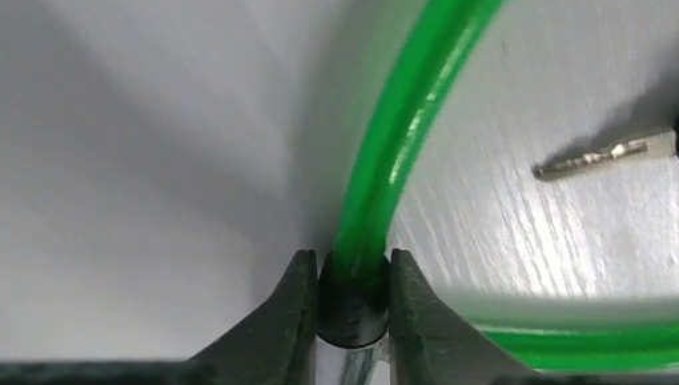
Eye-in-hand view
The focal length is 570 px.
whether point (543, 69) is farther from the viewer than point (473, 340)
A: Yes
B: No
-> A
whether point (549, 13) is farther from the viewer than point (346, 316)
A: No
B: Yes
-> A
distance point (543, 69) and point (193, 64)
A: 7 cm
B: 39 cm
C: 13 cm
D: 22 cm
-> A
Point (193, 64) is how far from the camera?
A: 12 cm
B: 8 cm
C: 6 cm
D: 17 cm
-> A
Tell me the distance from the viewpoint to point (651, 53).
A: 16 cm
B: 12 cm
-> B
